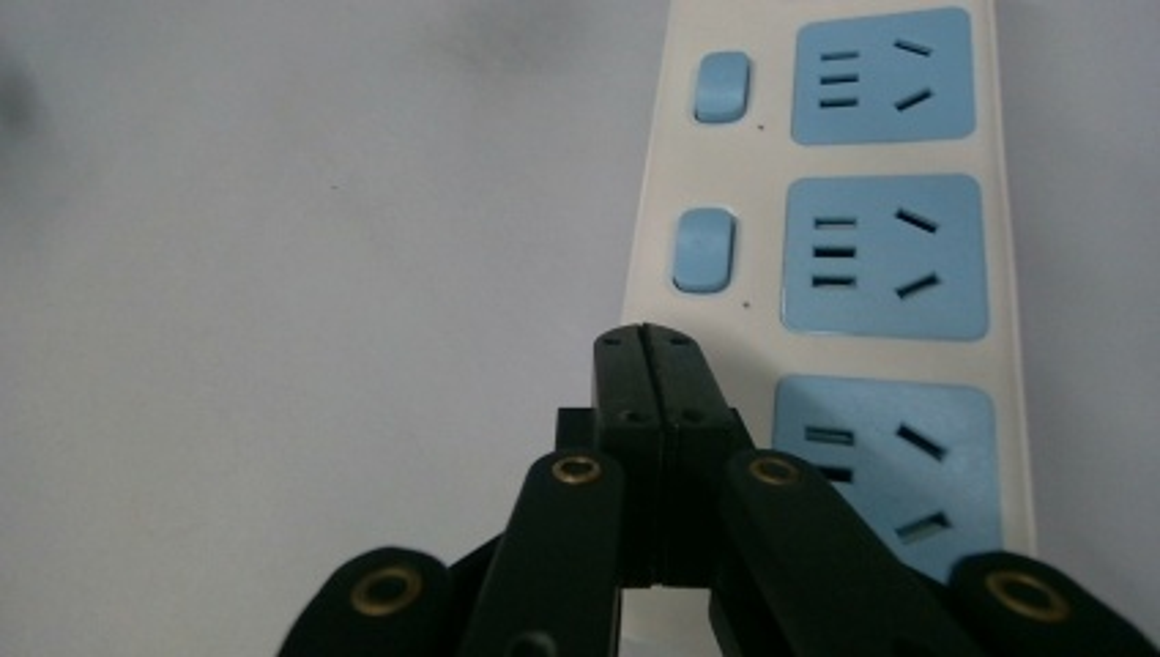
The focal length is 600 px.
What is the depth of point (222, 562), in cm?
16.3
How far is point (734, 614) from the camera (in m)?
0.066
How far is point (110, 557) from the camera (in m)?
0.176
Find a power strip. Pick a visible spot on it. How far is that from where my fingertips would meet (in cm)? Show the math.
Where the fingertips would meet: pixel (626, 362), depth ≈ 11.2 cm
Power strip: pixel (824, 255), depth ≈ 11.6 cm
Ahead = object depth - fingertip depth = 11.6 - 11.2 = 0.4 cm
Right of the fingertips ≈ 3.9 cm
Down from the fingertips ≈ -2.1 cm
Straight-line distance = sqrt(ahead^2 + right^2 + down^2) = sqrt(0.4^2 + 3.9^2 + (-2.1)^2) = 4.4 cm
